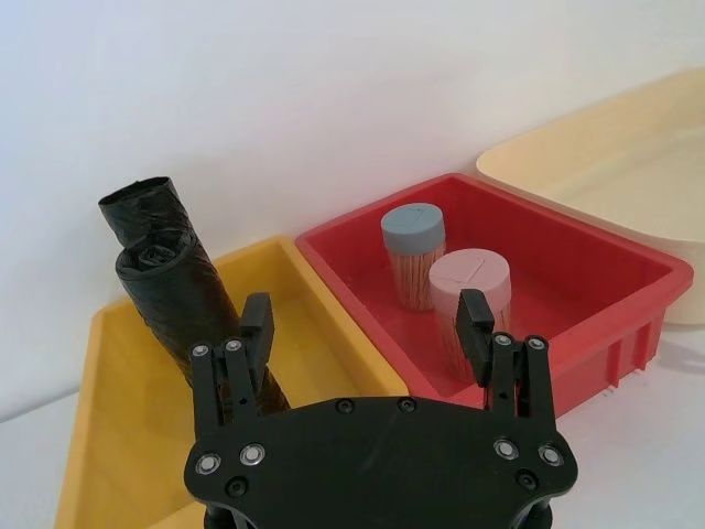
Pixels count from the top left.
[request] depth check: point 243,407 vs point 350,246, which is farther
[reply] Point 350,246.
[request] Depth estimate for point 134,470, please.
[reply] 288 mm.
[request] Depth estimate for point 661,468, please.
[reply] 244 mm.
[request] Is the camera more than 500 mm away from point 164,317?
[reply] No.
